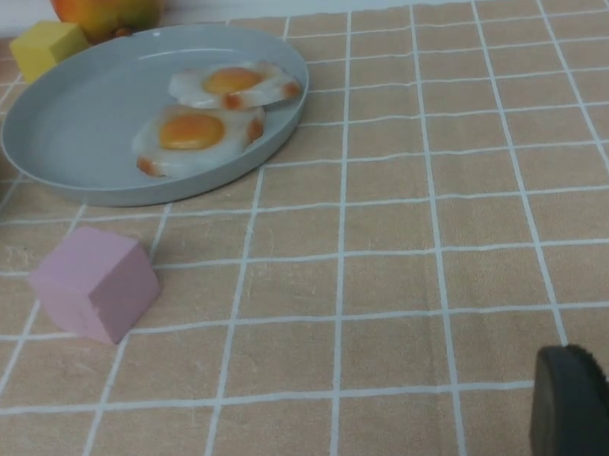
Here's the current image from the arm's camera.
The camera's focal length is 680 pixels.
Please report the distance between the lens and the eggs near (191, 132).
approx. 409 millimeters
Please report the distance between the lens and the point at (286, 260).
approx. 334 millimeters
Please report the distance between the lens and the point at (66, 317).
approx. 310 millimeters
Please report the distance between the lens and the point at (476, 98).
approx. 418 millimeters
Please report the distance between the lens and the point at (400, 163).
approx. 379 millimeters
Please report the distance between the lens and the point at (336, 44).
approx. 495 millimeters
